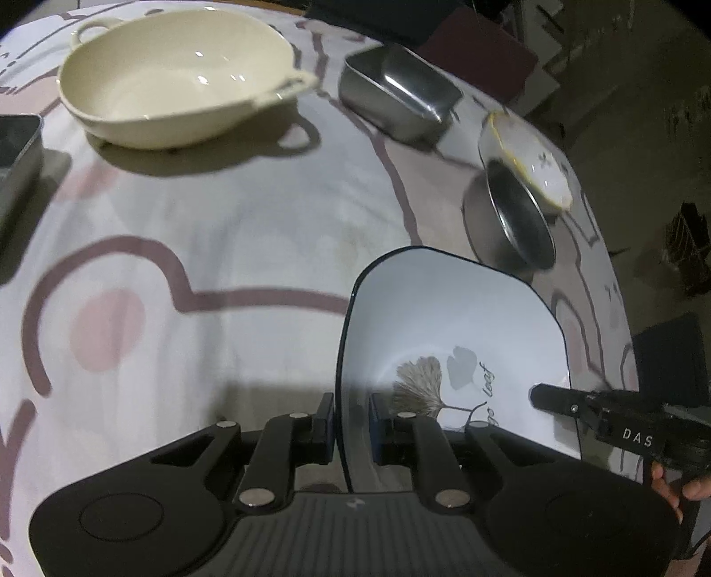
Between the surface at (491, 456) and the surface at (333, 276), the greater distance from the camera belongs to the surface at (333, 276).
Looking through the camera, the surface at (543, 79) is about 58.8 in away.
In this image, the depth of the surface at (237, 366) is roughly 6.5 in.
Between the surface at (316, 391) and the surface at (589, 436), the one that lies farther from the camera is the surface at (589, 436).
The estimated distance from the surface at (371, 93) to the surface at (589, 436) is 15.8 in.
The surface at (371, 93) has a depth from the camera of 9.2 in.
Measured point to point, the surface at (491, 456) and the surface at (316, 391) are 4.7 in apart.
